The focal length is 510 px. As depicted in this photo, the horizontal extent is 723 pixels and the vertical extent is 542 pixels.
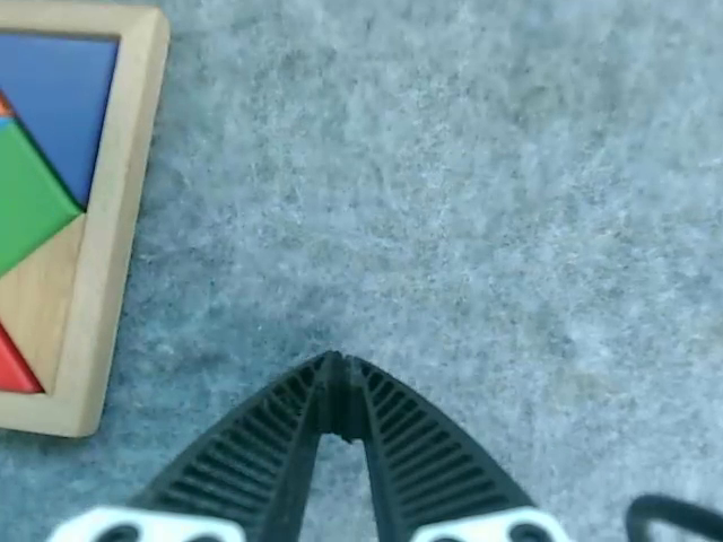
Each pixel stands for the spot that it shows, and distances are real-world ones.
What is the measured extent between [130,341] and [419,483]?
0.095m

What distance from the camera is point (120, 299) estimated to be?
0.140 meters

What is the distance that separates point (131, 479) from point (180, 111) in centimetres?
10.3

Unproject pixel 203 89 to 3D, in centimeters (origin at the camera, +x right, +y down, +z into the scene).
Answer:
(-5.0, -5.3, 15.0)

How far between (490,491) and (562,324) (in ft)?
0.206

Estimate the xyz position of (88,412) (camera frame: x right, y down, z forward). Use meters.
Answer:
(-0.074, 0.037, 0.133)

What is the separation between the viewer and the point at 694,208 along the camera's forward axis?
0.135 m

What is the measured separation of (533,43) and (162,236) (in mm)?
118

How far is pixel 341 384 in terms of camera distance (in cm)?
11.7

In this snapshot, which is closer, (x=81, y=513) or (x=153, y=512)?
(x=153, y=512)

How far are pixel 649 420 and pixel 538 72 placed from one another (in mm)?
97

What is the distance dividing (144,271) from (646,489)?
144mm

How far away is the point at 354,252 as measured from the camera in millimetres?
140

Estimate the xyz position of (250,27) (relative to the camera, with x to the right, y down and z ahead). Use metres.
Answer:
(-0.037, -0.072, 0.151)

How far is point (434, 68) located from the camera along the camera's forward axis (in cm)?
14.5

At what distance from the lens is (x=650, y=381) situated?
130 mm

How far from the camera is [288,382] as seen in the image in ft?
0.370

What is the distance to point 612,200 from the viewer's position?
137mm

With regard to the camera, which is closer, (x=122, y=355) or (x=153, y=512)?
(x=153, y=512)

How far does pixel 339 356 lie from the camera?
5.09 inches
